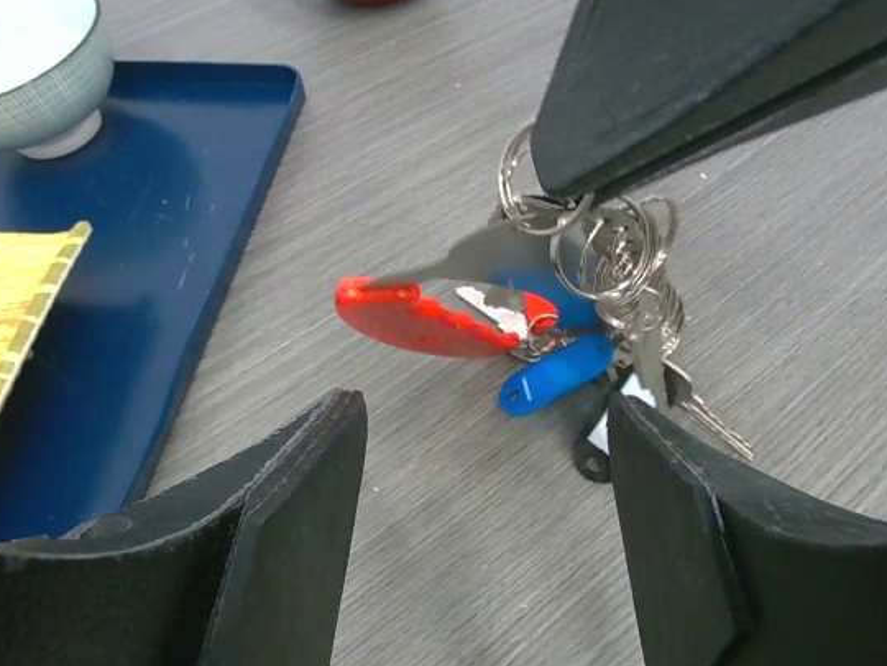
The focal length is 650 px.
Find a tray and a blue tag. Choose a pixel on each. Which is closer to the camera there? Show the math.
Tray: pixel (170, 185), depth: about 33.3 cm
Blue tag: pixel (569, 369), depth: about 22.8 cm
Depths: 22.8 < 33.3
Closer to the camera: blue tag
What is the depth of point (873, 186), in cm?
31.4
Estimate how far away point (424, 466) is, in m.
0.238
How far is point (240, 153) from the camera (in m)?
0.345
